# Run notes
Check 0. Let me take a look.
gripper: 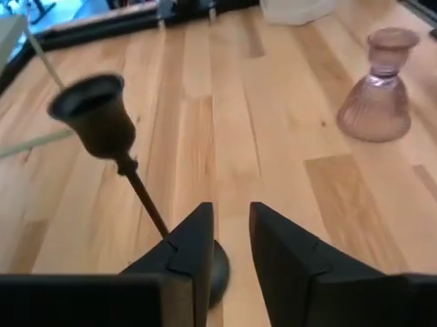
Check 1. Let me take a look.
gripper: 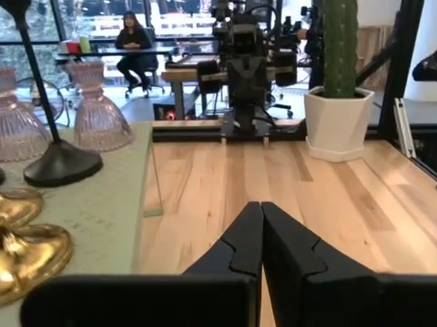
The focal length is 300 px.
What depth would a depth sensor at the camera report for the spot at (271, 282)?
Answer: 86 mm or so.
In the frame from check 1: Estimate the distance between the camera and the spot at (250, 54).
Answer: I'd say 573 mm.
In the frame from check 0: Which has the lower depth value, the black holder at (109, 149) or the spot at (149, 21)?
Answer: The black holder at (109, 149), I think.
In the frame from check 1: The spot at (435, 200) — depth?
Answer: 494 mm.
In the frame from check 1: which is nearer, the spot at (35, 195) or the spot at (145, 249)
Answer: the spot at (35, 195)
